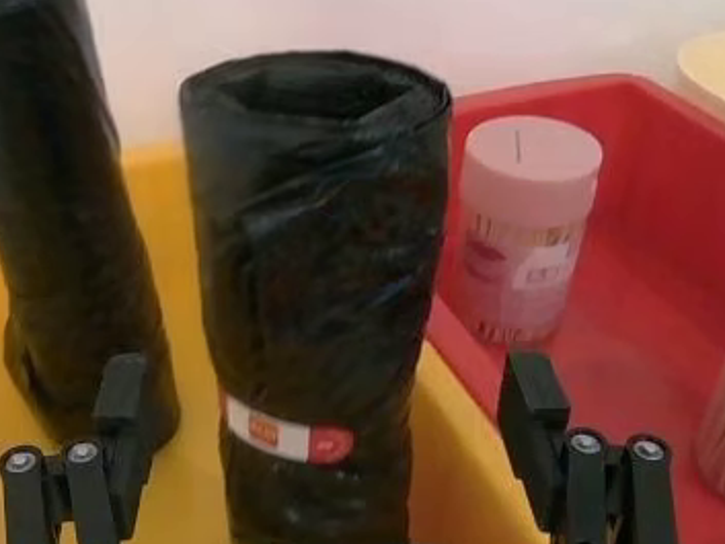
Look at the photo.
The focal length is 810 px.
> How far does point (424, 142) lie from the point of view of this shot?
~14.1cm
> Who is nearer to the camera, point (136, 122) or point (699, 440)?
Point (699, 440)
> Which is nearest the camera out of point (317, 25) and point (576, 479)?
Point (576, 479)
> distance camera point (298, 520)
~18.4cm
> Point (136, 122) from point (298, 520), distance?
~22.5cm
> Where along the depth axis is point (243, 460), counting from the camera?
~18.2cm
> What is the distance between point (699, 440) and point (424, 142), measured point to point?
~21.0cm
